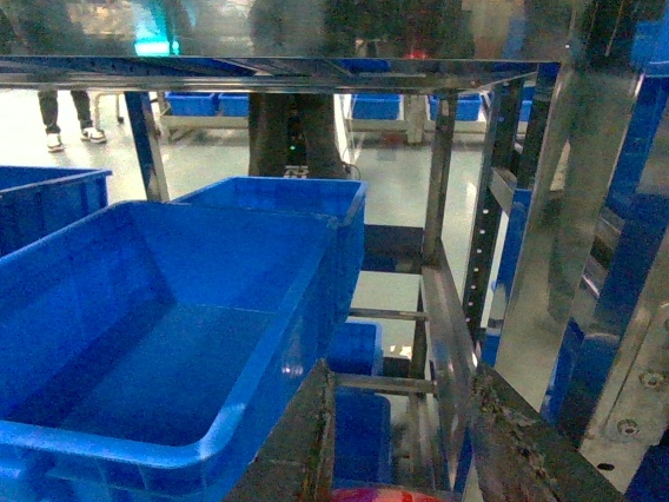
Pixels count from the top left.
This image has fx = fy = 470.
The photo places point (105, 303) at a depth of 650 mm.
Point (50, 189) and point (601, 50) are 1048 mm apart.
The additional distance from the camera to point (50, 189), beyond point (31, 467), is 717 mm.
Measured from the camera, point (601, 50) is 202 mm away.
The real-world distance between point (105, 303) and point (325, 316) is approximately 311 mm.
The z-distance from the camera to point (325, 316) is 594 mm.
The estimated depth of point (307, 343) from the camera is 496 mm.
